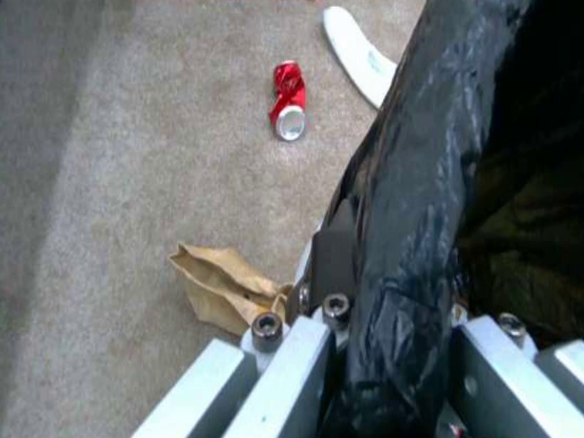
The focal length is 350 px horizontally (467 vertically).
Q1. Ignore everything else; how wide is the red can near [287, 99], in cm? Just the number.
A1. 5.5

